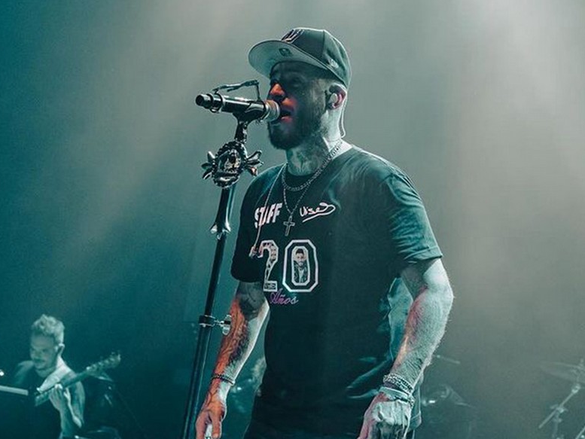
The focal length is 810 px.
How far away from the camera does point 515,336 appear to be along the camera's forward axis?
333 inches

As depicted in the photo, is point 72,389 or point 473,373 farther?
point 473,373

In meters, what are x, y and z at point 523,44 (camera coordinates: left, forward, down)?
(-2.15, 7.56, -1.62)

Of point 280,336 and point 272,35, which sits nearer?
point 280,336

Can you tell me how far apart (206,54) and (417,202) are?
5.43 meters

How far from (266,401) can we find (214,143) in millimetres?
5573

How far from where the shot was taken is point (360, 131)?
8088 mm

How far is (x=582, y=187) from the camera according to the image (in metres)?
7.90

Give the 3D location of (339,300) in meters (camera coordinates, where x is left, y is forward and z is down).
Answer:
(-0.14, 2.44, 0.24)

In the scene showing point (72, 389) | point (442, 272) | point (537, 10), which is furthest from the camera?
point (537, 10)

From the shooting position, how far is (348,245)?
2495 millimetres

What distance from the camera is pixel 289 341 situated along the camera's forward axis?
8.16ft

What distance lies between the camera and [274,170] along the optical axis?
295 centimetres

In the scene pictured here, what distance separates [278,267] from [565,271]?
634 cm

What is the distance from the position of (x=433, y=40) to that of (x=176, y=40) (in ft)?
8.07

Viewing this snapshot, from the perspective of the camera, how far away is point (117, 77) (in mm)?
7419

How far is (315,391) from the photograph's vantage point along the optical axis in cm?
238

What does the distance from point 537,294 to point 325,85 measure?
246 inches

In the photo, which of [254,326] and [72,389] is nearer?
[254,326]

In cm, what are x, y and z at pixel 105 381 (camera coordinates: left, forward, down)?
(147, 640, 127)

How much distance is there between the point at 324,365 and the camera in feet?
7.86

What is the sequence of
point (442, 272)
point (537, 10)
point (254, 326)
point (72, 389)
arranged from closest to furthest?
point (442, 272) < point (254, 326) < point (72, 389) < point (537, 10)

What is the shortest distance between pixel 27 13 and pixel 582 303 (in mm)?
5984
